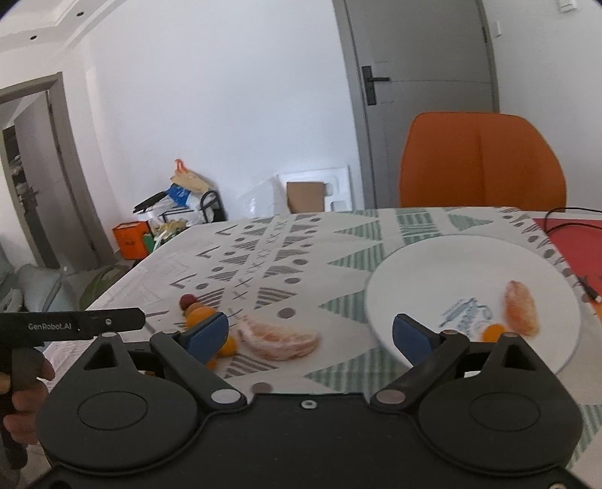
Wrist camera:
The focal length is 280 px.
1. How far is the white plate at (470,263) from me, looking through this camera?
a. 273 millimetres
b. 550 millimetres
c. 1106 millimetres
d. 2227 millimetres
a
2. How far is the citrus segment at (521,312) from me, looking through this camera?
a. 191 millimetres
b. 92 millimetres
a
3. How far is the orange chair at (482,162) from me, looking through this camera?
a. 613 millimetres
b. 1157 millimetres
a
4. How far is the spot at pixel (488,260) from me, looking through this camera?
a. 77 millimetres
b. 264 millimetres
c. 488 millimetres
d. 143 millimetres
b
